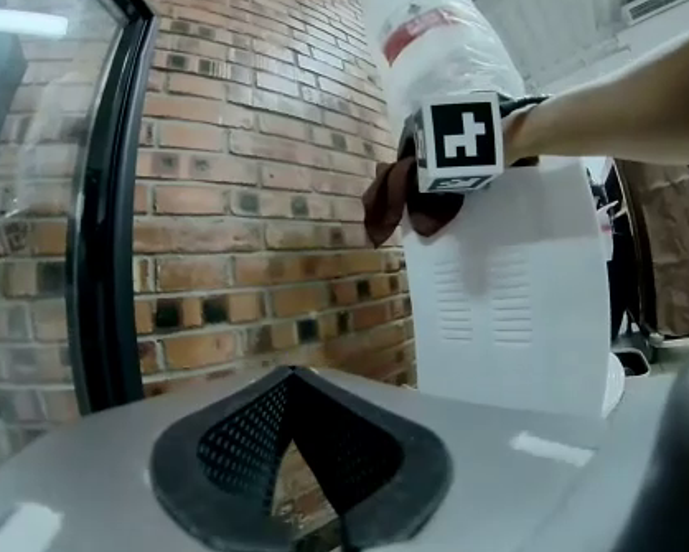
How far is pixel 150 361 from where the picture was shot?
28.1 centimetres

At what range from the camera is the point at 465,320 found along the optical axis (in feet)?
1.166

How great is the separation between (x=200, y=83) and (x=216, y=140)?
138mm

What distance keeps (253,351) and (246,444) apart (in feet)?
1.117

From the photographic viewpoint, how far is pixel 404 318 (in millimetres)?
657

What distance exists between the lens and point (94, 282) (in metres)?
0.136

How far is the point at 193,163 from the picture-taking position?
0.330 m

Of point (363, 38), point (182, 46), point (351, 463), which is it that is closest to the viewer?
point (351, 463)

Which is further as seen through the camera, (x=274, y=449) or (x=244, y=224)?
(x=244, y=224)

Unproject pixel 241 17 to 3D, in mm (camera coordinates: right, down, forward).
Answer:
(-223, -656, 393)

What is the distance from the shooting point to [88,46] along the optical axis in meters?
0.119

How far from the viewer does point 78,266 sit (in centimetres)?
12.4

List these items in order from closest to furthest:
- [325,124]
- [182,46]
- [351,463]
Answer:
1. [351,463]
2. [182,46]
3. [325,124]

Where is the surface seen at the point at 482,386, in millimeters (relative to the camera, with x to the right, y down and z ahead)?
(200, 158, 340)

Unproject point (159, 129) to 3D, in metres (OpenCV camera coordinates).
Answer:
(-0.296, -0.241, 0.290)

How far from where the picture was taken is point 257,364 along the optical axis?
1.282ft

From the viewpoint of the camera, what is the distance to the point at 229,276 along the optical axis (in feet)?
1.209

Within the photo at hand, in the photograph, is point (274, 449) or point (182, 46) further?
point (182, 46)

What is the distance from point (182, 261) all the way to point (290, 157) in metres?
0.299

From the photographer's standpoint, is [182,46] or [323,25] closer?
[182,46]

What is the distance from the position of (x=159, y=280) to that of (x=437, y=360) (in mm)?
438

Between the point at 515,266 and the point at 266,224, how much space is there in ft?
1.251

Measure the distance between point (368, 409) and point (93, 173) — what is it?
0.845 ft
